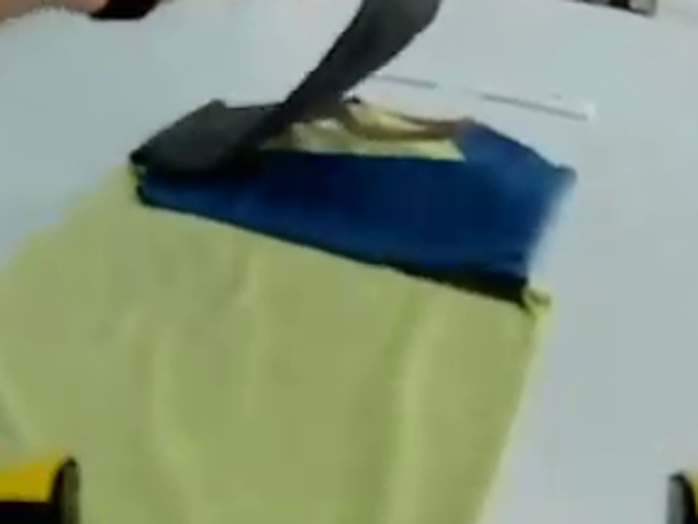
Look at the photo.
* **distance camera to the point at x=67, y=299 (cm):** 29.7
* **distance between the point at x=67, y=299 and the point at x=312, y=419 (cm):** 18.5
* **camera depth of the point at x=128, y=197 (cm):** 37.7
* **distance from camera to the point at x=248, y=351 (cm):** 25.7
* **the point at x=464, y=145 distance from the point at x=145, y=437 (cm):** 32.4
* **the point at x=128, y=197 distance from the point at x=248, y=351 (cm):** 19.6
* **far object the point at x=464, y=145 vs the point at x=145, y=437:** point at x=464, y=145
